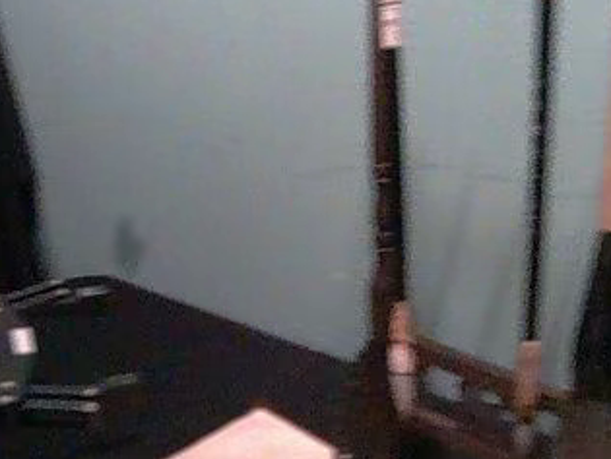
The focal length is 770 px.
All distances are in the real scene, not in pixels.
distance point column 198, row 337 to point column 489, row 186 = 0.34 metres
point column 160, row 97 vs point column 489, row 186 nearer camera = point column 489, row 186
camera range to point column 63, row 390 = 0.39 metres
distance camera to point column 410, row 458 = 0.50 metres
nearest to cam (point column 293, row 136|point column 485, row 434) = point column 485, row 434
